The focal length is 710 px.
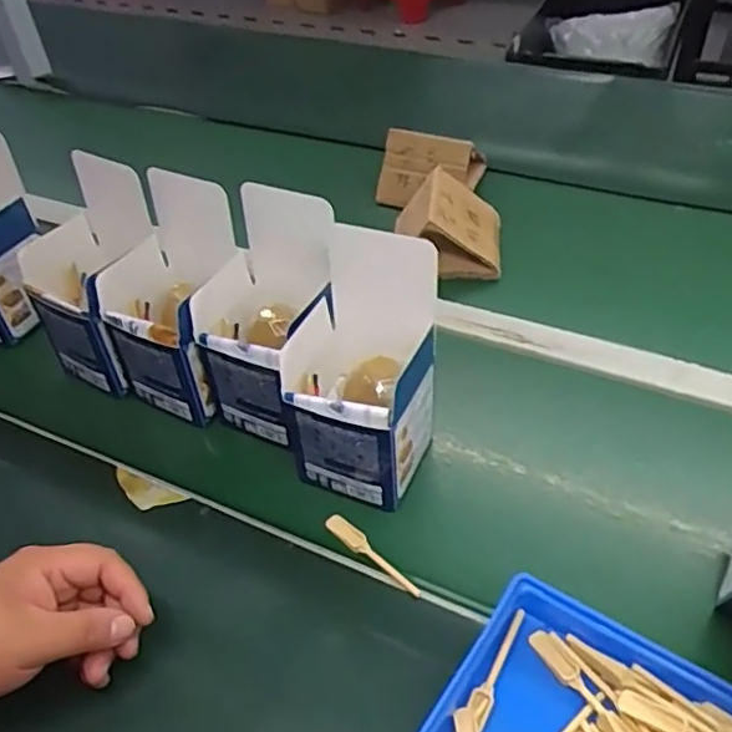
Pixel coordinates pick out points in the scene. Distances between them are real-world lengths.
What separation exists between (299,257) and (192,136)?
0.555 m

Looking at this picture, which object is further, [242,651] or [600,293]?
[600,293]

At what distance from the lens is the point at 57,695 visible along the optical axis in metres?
0.437

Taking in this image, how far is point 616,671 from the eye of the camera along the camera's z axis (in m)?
0.409

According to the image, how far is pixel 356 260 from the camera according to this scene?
50.4cm

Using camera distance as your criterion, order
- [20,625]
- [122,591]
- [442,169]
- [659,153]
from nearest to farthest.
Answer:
1. [20,625]
2. [122,591]
3. [442,169]
4. [659,153]

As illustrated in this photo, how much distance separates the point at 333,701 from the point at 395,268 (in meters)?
0.275

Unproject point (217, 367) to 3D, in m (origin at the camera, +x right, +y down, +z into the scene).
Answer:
(-0.115, 0.001, 0.546)

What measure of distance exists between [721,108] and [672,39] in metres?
1.764

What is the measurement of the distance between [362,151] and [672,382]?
19.04 inches

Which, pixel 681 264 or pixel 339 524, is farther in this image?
pixel 681 264

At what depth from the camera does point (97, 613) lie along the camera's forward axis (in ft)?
1.377

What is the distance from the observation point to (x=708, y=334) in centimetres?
85.7

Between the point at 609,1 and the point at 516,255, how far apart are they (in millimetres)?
2103

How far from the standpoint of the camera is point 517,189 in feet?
2.857

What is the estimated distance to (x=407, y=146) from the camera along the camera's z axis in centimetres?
80.1

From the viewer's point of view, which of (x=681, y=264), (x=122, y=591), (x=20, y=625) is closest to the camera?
(x=20, y=625)

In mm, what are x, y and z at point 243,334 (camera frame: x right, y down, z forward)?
(-98, -26, 567)

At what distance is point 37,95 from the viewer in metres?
1.057

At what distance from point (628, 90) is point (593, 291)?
34.2 cm

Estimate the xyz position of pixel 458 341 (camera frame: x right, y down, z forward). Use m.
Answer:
(0.117, -0.031, 0.893)

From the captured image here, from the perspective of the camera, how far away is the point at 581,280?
91.7 centimetres

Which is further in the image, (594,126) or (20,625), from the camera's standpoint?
(594,126)
